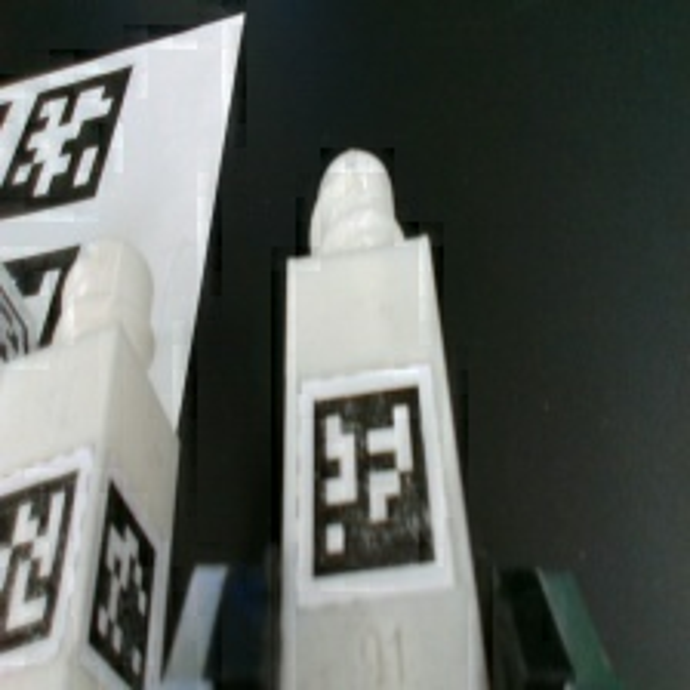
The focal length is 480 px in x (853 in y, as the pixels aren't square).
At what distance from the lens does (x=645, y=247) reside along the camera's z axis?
12.6 cm

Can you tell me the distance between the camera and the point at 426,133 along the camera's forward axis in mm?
160

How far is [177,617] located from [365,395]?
0.062 m

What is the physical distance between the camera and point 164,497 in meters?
0.119

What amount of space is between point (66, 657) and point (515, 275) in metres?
0.112

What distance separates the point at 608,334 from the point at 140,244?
0.473 feet

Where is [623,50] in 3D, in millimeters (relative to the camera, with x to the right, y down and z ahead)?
(87, -52, 155)

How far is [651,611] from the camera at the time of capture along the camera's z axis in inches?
3.74

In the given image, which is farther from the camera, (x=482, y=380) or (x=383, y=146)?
(x=383, y=146)

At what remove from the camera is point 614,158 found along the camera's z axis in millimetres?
139

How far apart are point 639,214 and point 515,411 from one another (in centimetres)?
4.9

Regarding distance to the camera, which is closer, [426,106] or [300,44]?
[426,106]

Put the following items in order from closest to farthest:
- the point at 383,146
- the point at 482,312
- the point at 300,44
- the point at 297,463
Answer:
the point at 297,463, the point at 482,312, the point at 383,146, the point at 300,44

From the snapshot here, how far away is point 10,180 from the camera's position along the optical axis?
199mm

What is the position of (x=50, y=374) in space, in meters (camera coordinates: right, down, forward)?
(-0.066, 0.004, 0.107)

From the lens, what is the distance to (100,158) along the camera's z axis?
0.192 metres

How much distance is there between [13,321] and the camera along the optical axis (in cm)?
14.7

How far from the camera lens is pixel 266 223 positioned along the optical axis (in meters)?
0.159

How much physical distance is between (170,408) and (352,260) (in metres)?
0.070

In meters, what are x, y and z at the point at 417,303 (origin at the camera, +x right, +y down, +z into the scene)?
(0.012, -0.004, 0.088)

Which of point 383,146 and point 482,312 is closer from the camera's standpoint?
point 482,312

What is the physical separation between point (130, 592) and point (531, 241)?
0.110 meters

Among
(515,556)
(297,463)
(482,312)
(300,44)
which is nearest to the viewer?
(297,463)
